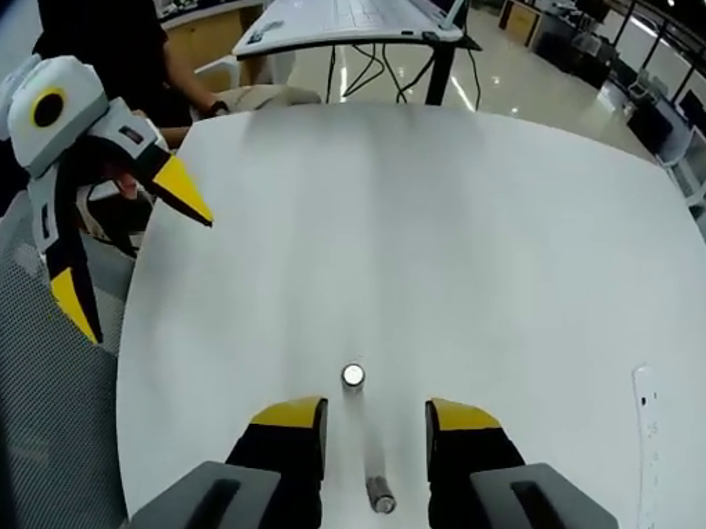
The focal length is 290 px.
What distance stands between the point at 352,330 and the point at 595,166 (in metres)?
0.52

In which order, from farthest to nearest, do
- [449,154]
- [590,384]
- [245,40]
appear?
[449,154]
[245,40]
[590,384]

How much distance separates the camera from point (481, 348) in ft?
0.76

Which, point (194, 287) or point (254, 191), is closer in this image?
point (194, 287)

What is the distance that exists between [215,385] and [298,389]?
7.3 centimetres

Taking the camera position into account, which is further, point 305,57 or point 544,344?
point 305,57

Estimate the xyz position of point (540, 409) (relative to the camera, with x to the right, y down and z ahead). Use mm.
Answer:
(168, 130, 202)

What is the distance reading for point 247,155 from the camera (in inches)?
13.45

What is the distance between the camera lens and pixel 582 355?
0.23 m

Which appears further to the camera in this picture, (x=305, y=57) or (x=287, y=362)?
(x=305, y=57)

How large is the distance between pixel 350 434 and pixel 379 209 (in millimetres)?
215

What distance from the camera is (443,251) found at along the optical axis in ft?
0.91

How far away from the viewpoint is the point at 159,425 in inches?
7.43

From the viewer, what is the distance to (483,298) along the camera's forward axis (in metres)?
0.26

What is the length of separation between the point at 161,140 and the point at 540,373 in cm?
35.4

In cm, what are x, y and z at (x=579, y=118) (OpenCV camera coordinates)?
(227.2, -153.6, 205.4)

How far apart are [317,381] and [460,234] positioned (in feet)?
0.65

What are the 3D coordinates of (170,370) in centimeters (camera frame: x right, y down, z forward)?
(-16.5, 9.3, 21.5)

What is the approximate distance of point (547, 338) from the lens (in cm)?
23.5

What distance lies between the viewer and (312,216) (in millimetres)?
294

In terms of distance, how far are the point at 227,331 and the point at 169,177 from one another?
143mm

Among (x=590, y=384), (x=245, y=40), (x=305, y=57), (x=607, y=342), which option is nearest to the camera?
(x=590, y=384)

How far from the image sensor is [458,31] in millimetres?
247
